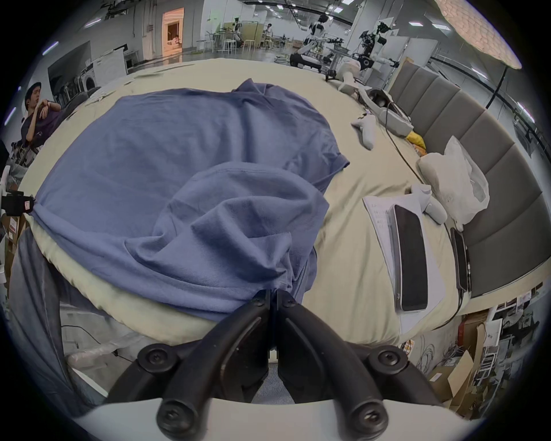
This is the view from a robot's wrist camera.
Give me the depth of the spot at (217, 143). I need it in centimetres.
Approximately 21.8 cm.
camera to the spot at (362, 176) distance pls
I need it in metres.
0.247 m or so.
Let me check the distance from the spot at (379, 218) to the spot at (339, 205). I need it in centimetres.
It's about 7.1 cm.
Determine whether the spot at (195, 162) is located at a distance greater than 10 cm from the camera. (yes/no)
yes
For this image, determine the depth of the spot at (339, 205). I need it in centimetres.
It's about 20.6 cm away.
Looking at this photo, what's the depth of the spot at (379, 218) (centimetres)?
Estimated at 21.1 cm.
